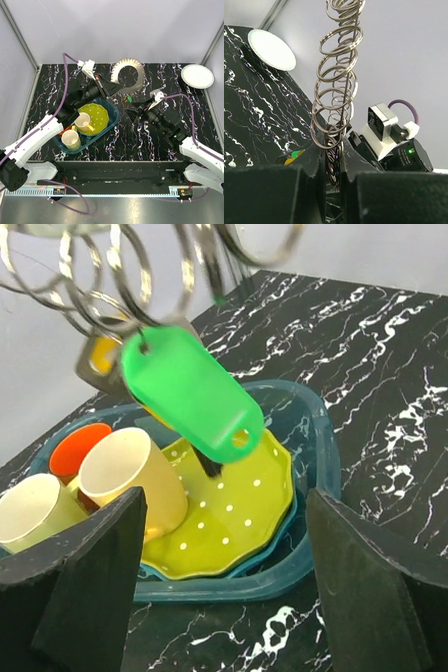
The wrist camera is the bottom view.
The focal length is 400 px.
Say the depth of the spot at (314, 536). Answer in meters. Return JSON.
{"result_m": 0.137}

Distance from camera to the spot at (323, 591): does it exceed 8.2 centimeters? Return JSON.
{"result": true}

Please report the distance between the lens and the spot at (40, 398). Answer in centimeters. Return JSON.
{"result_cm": 73.7}

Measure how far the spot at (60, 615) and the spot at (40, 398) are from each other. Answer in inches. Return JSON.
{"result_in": 29.2}

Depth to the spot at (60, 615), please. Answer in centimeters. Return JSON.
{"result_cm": 7.3}

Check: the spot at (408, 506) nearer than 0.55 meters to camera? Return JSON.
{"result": true}

